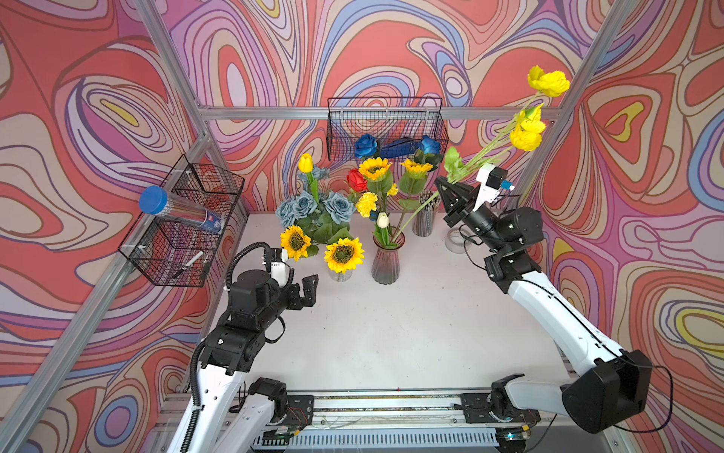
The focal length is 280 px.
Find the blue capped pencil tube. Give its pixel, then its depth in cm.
(158, 201), 62.4 cm
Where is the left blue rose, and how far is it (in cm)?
(365, 145), 75.5 cm
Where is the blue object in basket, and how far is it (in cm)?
(404, 146), 91.7 cm
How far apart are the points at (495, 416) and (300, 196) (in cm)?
77.8
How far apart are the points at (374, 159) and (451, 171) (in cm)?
24.3
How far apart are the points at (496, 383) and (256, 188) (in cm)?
107.6
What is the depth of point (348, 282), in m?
1.00
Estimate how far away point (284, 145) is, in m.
1.03
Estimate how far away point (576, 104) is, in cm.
87.4
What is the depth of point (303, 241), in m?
0.70
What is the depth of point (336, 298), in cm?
96.5
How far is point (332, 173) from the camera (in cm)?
110.9
